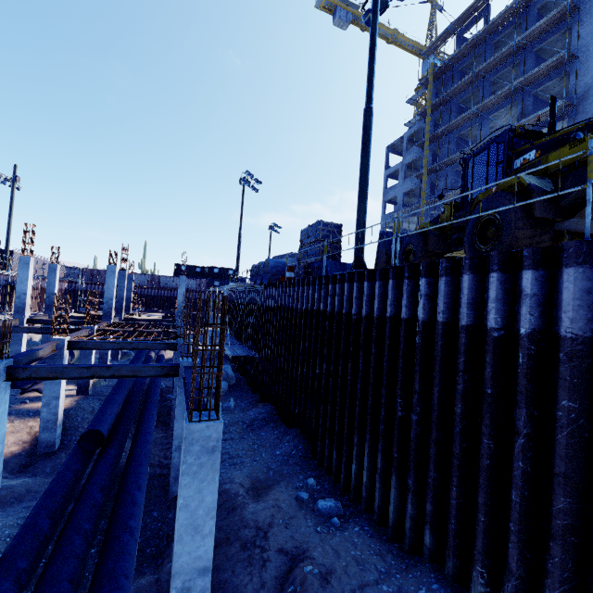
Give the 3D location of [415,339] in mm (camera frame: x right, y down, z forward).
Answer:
(2596, 939, 6465)

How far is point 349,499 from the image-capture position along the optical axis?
794 cm

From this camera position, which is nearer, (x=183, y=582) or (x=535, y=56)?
(x=183, y=582)

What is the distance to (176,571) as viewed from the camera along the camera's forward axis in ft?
15.9

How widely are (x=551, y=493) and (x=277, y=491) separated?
6.63 m

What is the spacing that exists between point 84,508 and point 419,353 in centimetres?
816

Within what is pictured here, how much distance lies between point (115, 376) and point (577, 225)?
12689mm

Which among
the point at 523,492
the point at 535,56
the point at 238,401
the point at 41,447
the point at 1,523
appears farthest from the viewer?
the point at 535,56

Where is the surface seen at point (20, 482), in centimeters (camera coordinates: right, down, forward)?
(-944, 636, 1016)

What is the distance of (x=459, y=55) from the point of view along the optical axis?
33562 mm

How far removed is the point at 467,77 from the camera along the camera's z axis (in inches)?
1239

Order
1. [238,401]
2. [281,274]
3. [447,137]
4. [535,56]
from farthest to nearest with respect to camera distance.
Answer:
[447,137]
[535,56]
[281,274]
[238,401]

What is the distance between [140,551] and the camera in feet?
26.6

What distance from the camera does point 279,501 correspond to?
7.87 metres

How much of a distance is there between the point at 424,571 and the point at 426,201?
36.8 metres

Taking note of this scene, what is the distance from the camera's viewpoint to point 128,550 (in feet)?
18.8

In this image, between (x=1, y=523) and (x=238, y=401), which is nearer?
(x=1, y=523)

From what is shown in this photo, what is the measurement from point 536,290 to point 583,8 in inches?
1423

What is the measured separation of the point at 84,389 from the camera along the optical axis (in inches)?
665

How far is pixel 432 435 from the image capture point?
570 centimetres

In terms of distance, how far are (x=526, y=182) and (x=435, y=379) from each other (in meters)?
4.78

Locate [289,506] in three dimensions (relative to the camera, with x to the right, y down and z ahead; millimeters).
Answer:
(-180, 5441, 7688)

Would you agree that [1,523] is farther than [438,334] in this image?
Yes
